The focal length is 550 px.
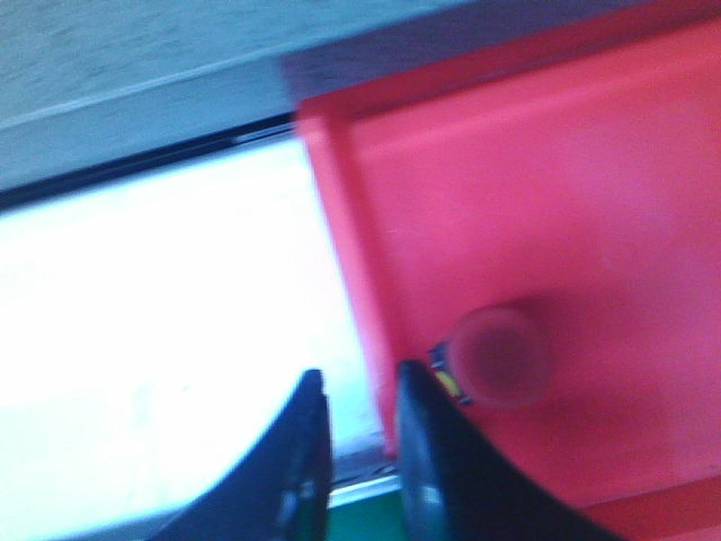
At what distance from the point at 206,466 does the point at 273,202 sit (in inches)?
5.41

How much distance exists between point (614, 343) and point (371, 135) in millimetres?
159

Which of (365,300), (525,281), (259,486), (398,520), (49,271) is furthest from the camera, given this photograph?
(49,271)

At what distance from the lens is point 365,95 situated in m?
0.268

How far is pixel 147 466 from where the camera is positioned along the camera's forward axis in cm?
28.0

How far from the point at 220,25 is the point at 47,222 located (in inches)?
6.43

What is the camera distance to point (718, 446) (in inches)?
10.19

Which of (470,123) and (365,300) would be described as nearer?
(365,300)

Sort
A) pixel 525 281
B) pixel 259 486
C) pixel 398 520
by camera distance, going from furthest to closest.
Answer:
pixel 525 281, pixel 398 520, pixel 259 486

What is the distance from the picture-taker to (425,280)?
0.920 ft

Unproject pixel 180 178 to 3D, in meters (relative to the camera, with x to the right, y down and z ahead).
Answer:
(-0.095, -0.042, 0.300)

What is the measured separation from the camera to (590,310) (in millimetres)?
273

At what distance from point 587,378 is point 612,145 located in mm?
117

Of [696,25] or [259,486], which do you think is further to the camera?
[696,25]

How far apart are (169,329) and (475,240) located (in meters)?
0.164

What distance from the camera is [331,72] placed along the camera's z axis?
0.739 feet

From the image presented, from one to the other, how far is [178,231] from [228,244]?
0.028m

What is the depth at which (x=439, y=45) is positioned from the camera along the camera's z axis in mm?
226

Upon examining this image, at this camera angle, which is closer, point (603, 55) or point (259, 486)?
point (259, 486)

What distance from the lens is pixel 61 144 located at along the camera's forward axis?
228 millimetres

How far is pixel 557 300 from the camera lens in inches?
10.81

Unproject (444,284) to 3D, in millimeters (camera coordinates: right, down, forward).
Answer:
(44, 14, 279)

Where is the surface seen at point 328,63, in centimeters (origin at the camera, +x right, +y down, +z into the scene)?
(-1.1, -7.6, 21.8)
